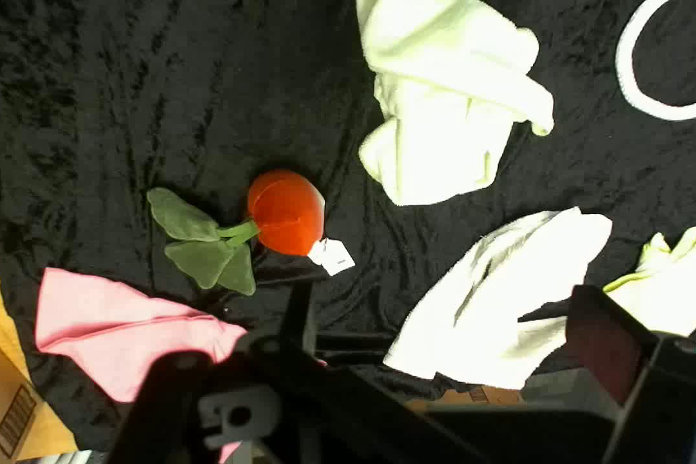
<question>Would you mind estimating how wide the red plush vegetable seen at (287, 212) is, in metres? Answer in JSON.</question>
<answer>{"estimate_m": 0.073}</answer>
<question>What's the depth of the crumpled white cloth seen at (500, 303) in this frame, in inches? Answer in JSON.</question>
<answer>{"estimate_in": 22.9}</answer>
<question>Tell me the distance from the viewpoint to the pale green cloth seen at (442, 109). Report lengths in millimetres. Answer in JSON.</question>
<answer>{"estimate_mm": 425}</answer>
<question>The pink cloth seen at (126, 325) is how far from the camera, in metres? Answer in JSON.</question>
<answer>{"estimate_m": 0.543}</answer>
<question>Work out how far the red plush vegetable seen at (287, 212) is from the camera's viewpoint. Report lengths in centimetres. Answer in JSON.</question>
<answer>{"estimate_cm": 43.4}</answer>
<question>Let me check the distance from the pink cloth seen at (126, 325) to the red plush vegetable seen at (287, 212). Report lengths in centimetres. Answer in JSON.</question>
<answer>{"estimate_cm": 25.9}</answer>
